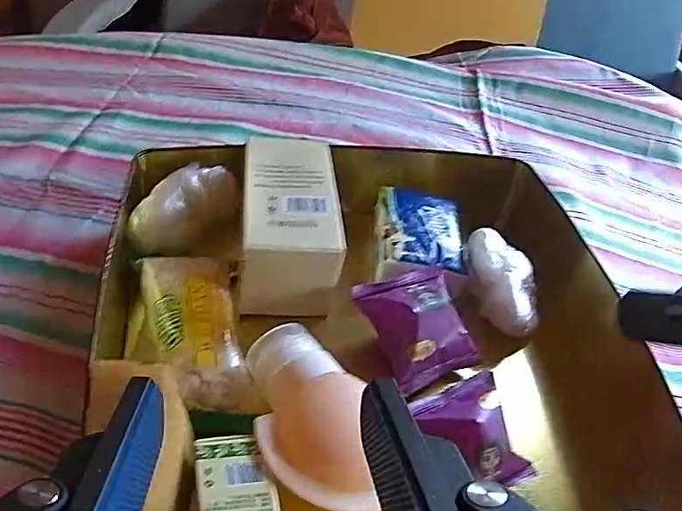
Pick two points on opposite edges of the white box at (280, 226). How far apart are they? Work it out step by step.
Real span ≈ 5.1 cm
Edges: (242, 225), (343, 229)
Span in the image = √((343 - 242)² + (229 - 225)²) = 101 px
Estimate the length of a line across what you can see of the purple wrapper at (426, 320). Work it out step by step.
Real span ≈ 4.2 cm
Edges: (379, 342), (454, 308)
Span in the image = √((454 - 379)² + (342 - 308)²) = 82 px
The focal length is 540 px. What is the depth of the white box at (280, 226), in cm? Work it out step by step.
Distance = focal length × real span / span in the image = 540 × 5.1 / 101 = 27.3 cm
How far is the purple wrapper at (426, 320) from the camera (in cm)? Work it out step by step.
Distance = focal length × real span / span in the image = 540 × 4.2 / 82 = 27.7 cm
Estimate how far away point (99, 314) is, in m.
0.235
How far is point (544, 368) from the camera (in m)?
0.286
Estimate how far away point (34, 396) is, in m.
0.254
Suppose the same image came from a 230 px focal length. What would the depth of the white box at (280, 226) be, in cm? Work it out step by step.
Distance = focal length × real span / span in the image = 230 × 5.1 / 101 = 11.6 cm
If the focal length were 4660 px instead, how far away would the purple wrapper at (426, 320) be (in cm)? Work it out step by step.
Distance = focal length × real span / span in the image = 4660 × 4.2 / 82 = 238.7 cm
